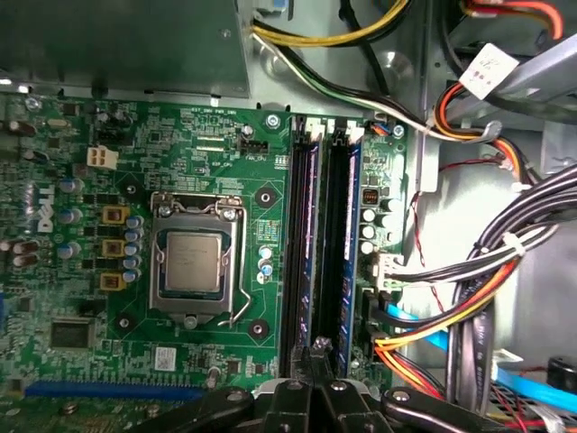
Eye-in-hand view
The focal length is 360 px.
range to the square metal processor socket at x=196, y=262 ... 20 cm
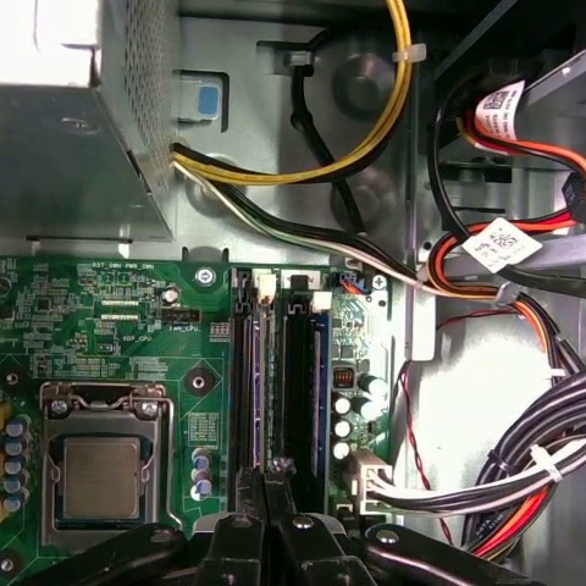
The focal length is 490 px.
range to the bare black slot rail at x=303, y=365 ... 19 cm
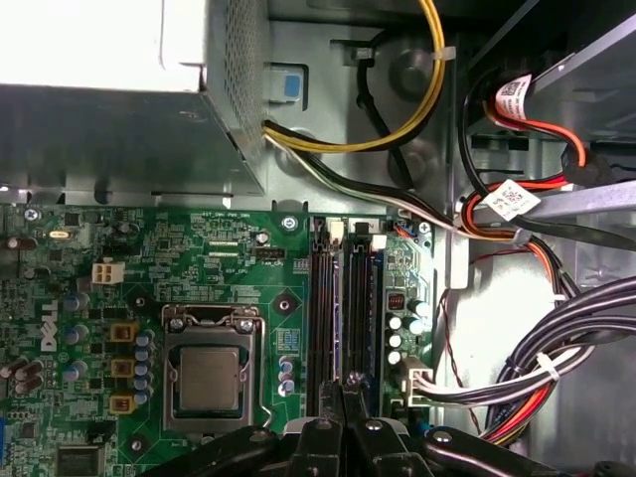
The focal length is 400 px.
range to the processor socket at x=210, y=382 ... 20 cm
